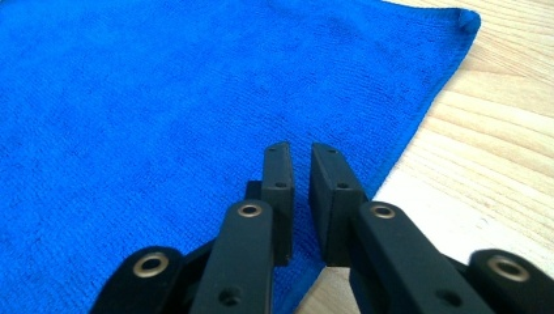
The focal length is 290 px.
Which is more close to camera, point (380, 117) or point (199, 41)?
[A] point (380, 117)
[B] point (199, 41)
A

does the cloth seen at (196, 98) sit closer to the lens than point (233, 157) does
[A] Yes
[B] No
B

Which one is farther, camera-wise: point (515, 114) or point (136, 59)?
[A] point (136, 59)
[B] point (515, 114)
A

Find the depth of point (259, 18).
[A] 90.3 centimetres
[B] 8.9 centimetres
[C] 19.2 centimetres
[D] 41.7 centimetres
C

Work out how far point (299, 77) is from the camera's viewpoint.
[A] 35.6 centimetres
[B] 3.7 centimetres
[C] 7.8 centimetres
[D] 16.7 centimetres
D

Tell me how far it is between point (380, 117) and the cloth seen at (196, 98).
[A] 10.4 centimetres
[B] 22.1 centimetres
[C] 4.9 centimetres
A

